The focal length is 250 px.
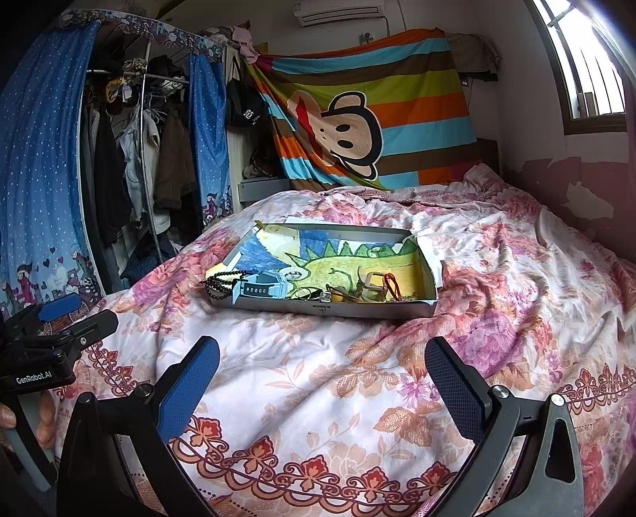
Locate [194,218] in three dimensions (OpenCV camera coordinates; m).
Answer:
(-0.702, -0.281, 1.223)

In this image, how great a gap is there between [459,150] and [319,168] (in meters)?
1.006

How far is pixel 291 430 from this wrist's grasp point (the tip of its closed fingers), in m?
0.091

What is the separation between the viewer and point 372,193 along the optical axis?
133.6 centimetres

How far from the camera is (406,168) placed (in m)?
1.539

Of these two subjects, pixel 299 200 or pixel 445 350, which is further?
pixel 299 200

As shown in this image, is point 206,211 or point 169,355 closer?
point 169,355

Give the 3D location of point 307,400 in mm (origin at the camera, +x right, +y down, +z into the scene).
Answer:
(-11, 112, 186)

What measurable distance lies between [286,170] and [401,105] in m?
0.961

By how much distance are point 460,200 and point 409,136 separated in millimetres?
629

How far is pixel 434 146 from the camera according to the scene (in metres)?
1.427

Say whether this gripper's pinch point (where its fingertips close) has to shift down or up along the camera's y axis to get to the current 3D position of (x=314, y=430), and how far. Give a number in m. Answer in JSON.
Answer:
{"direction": "down", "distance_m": 0.089}

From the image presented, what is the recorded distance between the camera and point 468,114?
124.6 centimetres

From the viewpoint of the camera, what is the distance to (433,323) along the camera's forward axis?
27.9 cm

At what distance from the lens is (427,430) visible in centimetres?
16.2

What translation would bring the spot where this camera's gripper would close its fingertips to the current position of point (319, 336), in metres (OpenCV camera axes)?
(-0.002, 0.053, 0.185)

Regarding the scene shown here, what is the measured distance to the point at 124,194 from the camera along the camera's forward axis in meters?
0.763

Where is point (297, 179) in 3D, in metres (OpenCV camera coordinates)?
(-0.127, -0.518, 1.354)

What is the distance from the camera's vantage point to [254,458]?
5.05 inches

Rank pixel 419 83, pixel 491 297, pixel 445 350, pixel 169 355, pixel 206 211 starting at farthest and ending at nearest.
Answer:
pixel 419 83 → pixel 206 211 → pixel 491 297 → pixel 169 355 → pixel 445 350

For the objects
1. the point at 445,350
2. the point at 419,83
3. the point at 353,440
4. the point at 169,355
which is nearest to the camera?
the point at 445,350

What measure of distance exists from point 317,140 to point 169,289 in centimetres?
143.9

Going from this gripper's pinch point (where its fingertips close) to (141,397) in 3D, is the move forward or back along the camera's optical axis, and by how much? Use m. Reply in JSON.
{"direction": "back", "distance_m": 0.072}

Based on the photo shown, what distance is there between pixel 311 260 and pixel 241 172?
1369 mm

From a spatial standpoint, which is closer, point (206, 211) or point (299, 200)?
point (299, 200)

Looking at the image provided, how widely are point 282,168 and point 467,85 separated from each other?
1.605m

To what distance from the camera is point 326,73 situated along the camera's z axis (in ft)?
4.349
